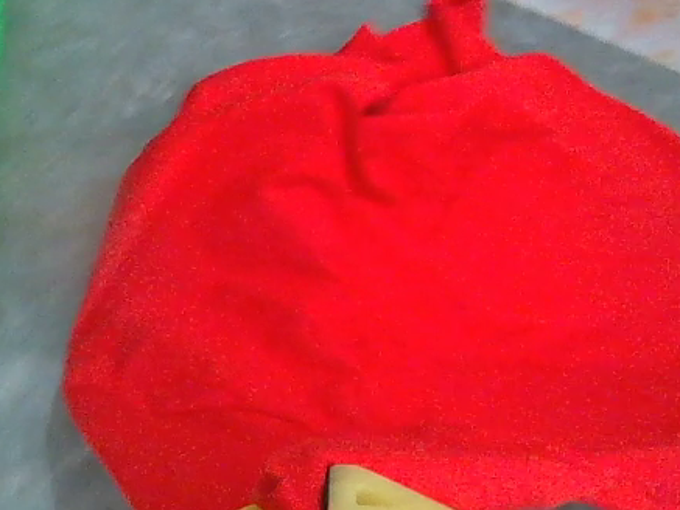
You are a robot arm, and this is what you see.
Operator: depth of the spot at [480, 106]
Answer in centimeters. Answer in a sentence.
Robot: In this image, the depth of the spot at [480, 106] is roughly 46.3 cm.
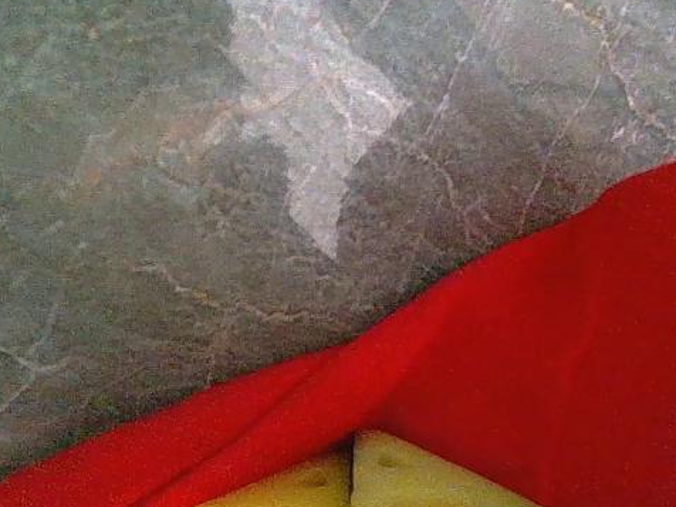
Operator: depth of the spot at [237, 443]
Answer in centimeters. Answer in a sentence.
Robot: In this image, the depth of the spot at [237, 443] is roughly 7.3 cm.
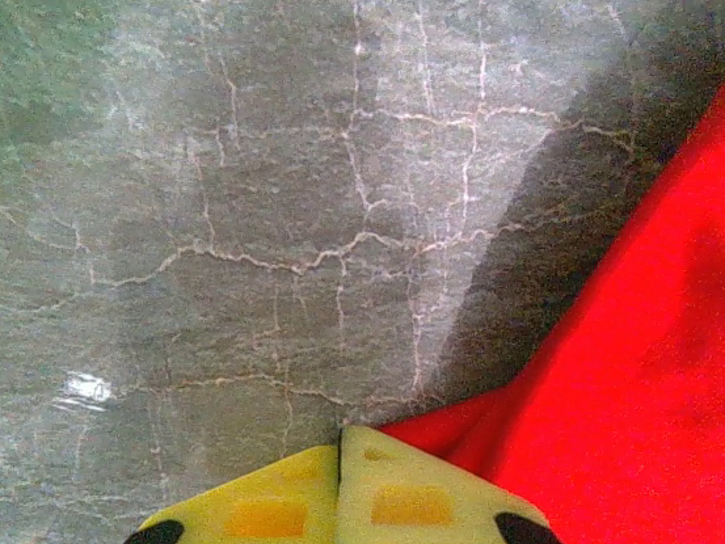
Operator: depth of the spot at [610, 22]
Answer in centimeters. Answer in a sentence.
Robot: In this image, the depth of the spot at [610, 22] is roughly 7.7 cm.
